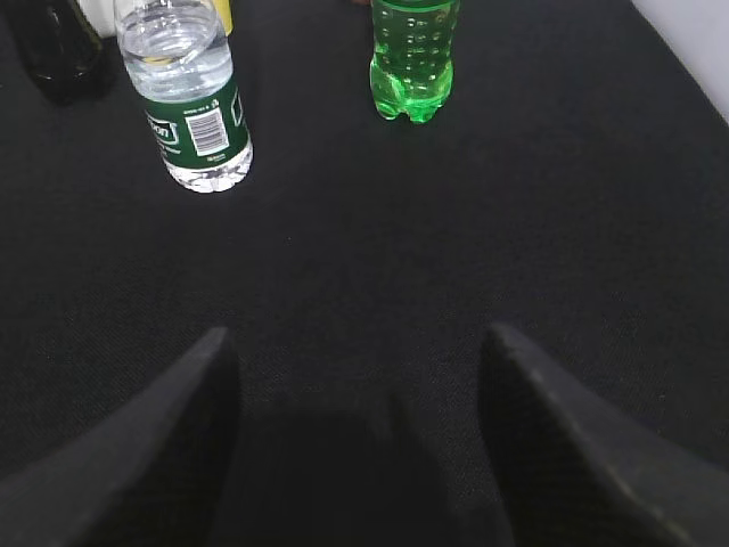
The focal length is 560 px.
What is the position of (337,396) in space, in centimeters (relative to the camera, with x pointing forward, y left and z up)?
(27.9, 1.4, -7.1)

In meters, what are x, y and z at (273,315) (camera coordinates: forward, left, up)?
(0.306, 0.051, -0.034)

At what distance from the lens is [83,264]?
32.4 cm

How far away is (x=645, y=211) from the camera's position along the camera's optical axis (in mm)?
353

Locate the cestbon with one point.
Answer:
(188,103)

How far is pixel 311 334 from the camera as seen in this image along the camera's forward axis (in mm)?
299

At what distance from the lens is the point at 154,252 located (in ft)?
1.083

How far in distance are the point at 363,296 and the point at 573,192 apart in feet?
0.513

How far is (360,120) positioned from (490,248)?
0.140 meters

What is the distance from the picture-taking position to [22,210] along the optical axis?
349mm

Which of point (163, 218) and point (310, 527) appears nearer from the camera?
point (310, 527)

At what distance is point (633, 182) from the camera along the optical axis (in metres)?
0.367

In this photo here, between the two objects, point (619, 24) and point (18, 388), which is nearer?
point (18, 388)

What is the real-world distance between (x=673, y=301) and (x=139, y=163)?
1.113ft

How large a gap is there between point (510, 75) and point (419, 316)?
0.745 ft

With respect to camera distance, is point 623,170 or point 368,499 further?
point 623,170

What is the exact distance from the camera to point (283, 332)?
0.983ft

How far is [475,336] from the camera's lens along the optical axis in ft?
0.984

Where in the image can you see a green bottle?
[412,58]
